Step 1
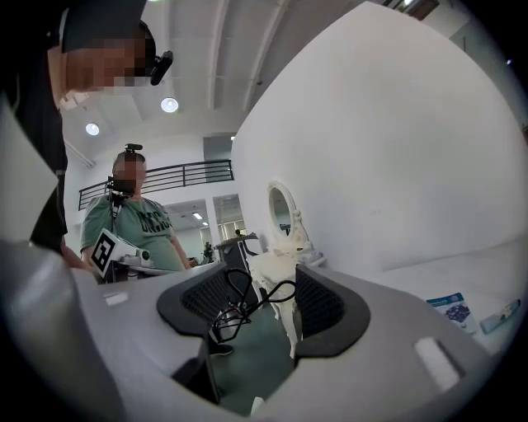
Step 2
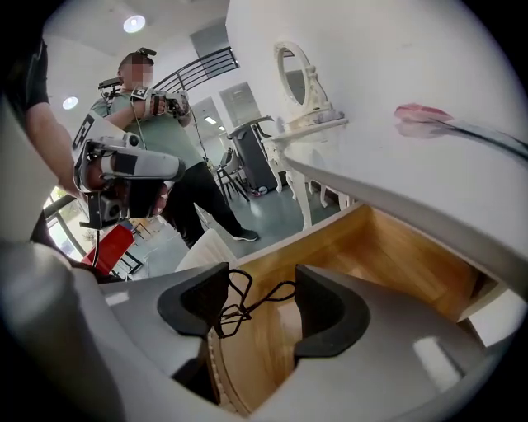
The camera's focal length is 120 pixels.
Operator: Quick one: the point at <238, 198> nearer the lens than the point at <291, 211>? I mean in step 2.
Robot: No.
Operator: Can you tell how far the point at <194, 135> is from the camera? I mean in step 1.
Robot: 3.94 m.
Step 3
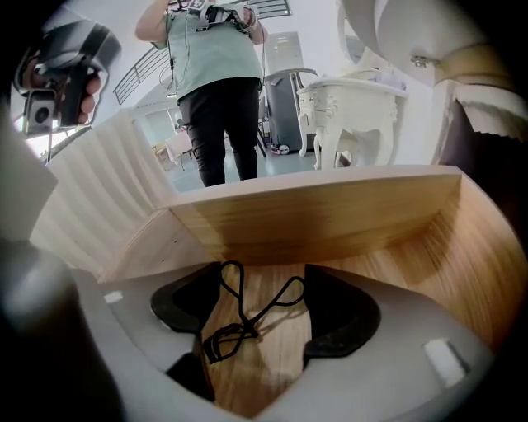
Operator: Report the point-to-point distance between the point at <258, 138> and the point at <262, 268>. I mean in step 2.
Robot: 1.70 m.
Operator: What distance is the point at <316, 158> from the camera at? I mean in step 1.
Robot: 0.79 m.
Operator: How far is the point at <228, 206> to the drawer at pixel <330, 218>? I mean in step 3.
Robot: 0.06 m.
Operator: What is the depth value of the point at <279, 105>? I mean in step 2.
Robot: 1.42 m.
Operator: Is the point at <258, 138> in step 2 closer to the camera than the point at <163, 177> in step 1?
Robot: Yes.
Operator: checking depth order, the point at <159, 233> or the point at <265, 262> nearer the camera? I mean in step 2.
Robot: The point at <265, 262>.
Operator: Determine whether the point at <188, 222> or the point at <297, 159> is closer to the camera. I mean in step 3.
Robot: The point at <188, 222>.
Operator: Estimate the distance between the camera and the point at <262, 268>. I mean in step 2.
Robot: 0.20 m.
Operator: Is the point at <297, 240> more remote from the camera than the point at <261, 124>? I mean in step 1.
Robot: No.
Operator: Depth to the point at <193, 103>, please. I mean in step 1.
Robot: 3.64 m.
